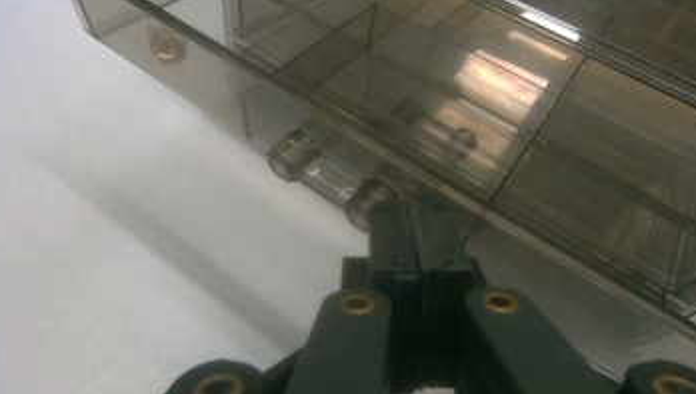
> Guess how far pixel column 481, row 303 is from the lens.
3in
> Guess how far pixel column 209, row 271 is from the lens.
7in
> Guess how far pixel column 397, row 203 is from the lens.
4in
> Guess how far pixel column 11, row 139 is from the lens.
8in
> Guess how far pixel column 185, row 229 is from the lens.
8in
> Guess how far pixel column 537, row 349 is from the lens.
2in
